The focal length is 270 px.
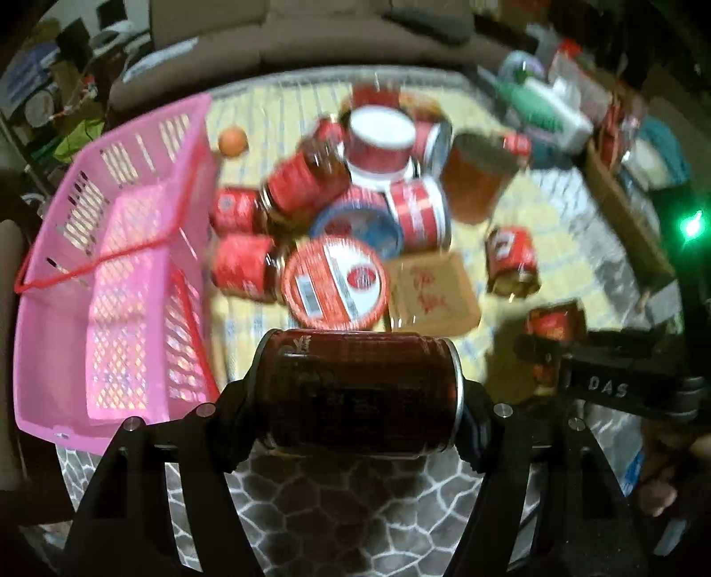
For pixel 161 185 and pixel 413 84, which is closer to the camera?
pixel 161 185

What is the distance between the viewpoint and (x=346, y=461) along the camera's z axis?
183 millimetres

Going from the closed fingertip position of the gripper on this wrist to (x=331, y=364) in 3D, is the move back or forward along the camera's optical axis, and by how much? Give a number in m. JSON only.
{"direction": "back", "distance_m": 0.042}

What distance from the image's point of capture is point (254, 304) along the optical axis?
0.756 ft

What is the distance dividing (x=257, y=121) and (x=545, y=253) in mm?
449

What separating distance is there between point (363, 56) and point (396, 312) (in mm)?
996

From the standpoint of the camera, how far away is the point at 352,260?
224 mm

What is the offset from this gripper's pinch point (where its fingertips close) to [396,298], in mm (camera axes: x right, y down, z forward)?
(35, -26, 90)

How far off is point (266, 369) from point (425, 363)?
0.055m

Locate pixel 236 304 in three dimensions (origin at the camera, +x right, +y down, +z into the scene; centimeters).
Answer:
(-10.5, 1.6, 23.0)

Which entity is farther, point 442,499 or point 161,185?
point 161,185

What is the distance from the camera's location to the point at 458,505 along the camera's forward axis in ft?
0.542

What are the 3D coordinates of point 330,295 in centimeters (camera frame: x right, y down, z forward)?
(-1.8, 0.7, 21.5)

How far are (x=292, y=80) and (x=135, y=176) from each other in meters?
0.353

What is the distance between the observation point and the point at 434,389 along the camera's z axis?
8.3 centimetres

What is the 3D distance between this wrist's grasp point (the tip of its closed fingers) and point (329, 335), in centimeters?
3.3

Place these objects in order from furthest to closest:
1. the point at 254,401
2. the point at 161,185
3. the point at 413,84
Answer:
the point at 413,84, the point at 161,185, the point at 254,401

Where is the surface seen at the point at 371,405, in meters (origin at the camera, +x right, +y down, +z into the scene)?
(0.006, 0.038, 0.082)

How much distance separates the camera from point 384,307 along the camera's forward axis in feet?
0.705

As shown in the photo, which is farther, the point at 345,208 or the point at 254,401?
the point at 345,208

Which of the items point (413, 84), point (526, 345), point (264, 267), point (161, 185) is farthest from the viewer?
point (413, 84)

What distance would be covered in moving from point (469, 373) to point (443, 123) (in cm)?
29.0

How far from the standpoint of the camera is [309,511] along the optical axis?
16.1 centimetres

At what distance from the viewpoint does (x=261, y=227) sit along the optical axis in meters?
0.251

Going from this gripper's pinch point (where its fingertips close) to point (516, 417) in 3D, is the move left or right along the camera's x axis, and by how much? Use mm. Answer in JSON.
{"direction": "right", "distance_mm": 51}

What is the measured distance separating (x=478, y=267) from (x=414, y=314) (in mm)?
103

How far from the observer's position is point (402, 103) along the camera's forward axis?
289 mm
